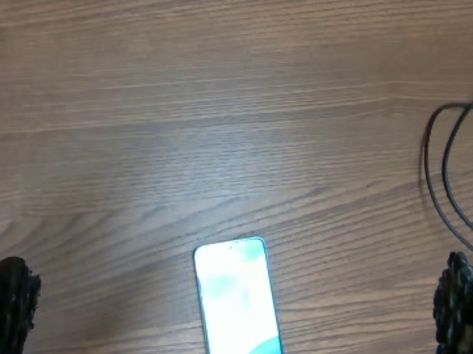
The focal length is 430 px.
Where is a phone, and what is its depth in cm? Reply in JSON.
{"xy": [230, 262], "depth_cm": 44.3}
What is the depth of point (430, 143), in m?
0.54
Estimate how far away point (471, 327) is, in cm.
8.7
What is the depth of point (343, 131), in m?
0.52
